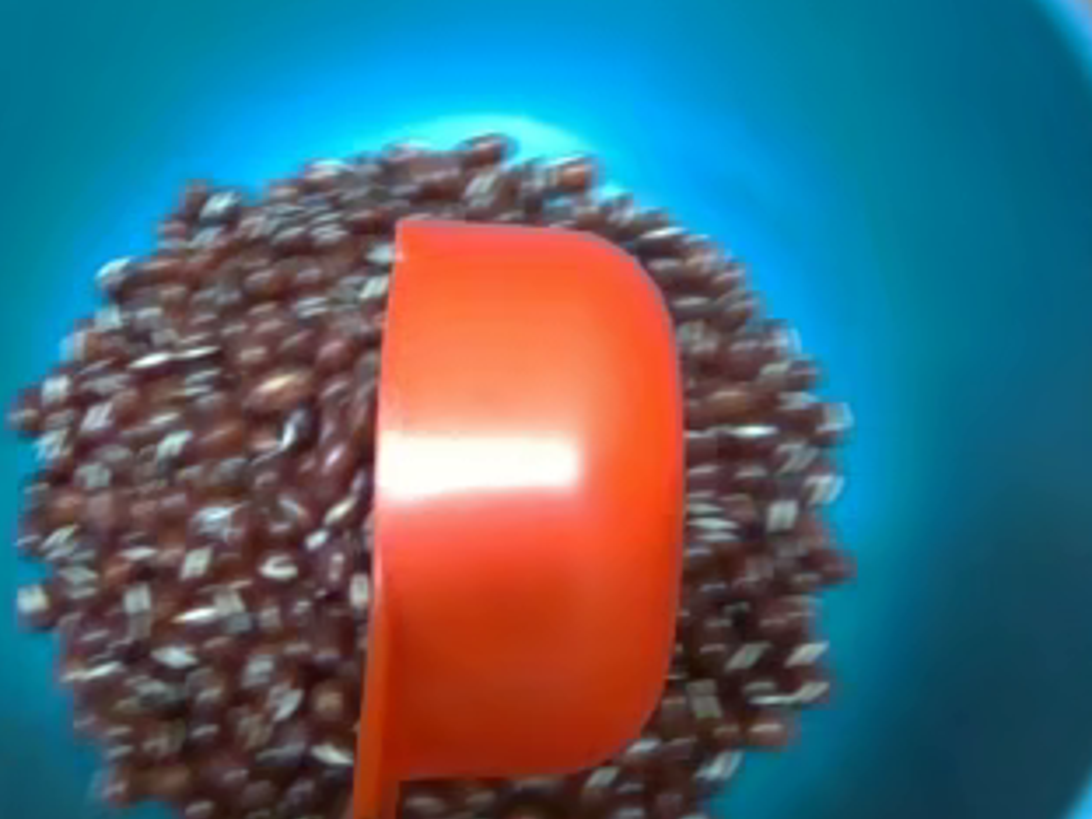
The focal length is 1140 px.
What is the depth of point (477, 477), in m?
0.099
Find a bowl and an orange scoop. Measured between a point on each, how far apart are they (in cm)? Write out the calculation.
Bowl: pixel (824, 64), depth ≈ 15.6 cm
Orange scoop: pixel (530, 383), depth ≈ 10.1 cm
Offset in the image plane ≈ 6.8 cm
Depth offset = 15.6 - 10.1 = 5.5 cm
Straight-line distance = √(offset in the image plane² + depth offset²) = √(6.8² + 5.5²) = 8.7 cm
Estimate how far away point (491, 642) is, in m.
0.102
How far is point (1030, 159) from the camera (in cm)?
13.4
